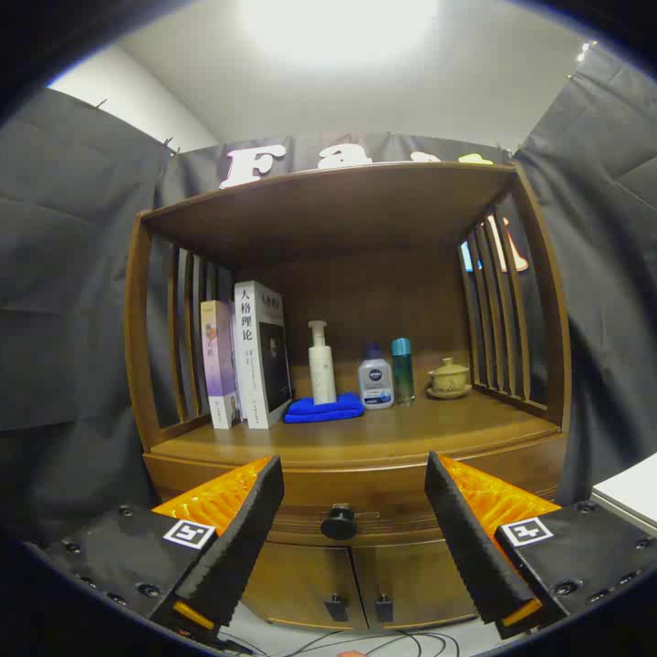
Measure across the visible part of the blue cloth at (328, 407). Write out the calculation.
Actual span: about 12.6 cm
Opposite edges: (286, 412), (362, 404)
Apparent span = sqrt((362 - 286)^2 + (412 - 404)^2) = 76 px
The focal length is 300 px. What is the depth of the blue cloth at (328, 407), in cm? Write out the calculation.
Distance from the camera = focal length * actual span / apparent span = 300 * 12.6 / 76 = 49.7 cm
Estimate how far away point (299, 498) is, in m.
0.288
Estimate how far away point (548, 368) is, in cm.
31.7
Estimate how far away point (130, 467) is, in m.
0.603
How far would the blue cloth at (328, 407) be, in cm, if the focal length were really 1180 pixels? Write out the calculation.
Distance from the camera = focal length * actual span / apparent span = 1180 * 12.6 / 76 = 195.6 cm
